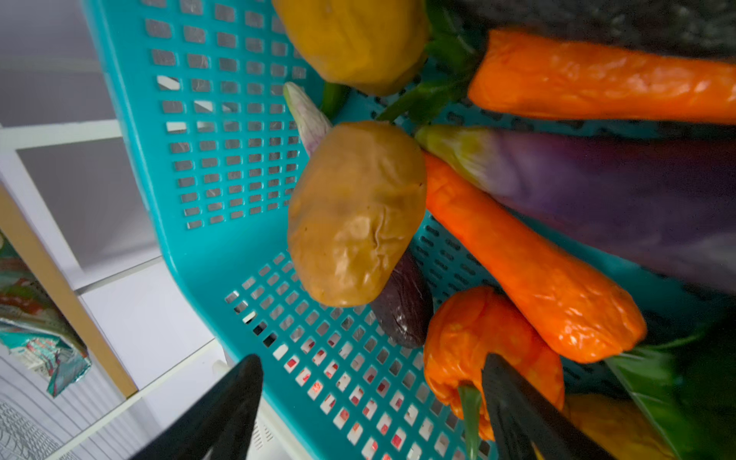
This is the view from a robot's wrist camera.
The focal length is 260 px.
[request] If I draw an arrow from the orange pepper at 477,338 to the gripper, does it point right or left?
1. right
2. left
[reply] 2. left
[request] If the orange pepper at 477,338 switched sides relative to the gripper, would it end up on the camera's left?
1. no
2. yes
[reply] 2. yes
